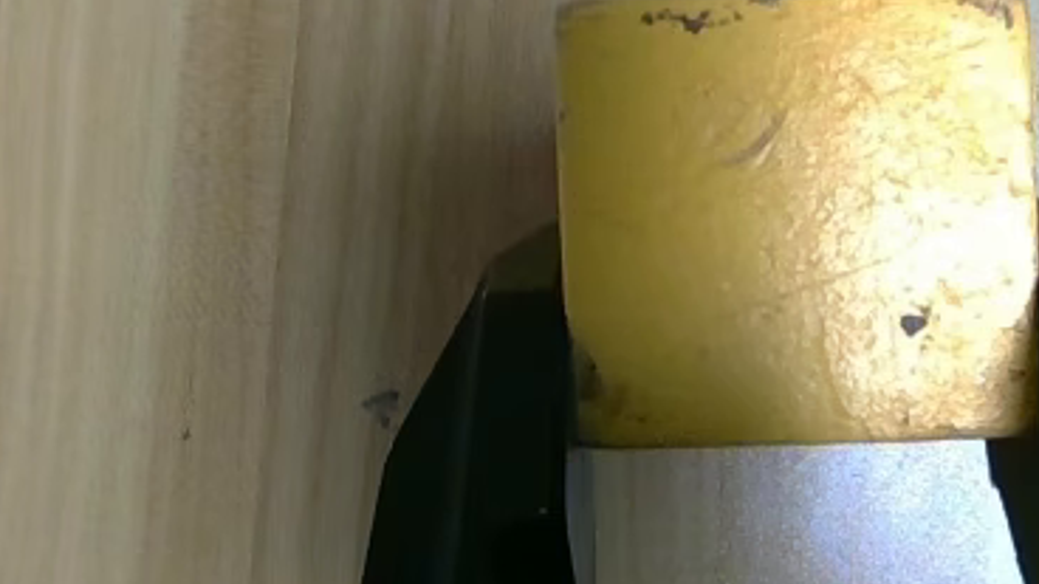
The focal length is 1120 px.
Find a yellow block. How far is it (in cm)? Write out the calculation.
Pixel: (803, 198)
Edges: (563, 224), (1035, 210)
Apparent size = sqrt((1035 - 563)^2 + (224 - 210)^2) = 472 px
True size ≈ 4.2 cm
Distance from the camera = focal length * true size / apparent size = 1120 * 4.2 / 472 = 10.0 cm
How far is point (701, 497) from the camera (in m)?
0.209
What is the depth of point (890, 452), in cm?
20.9
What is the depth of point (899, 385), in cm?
9.8
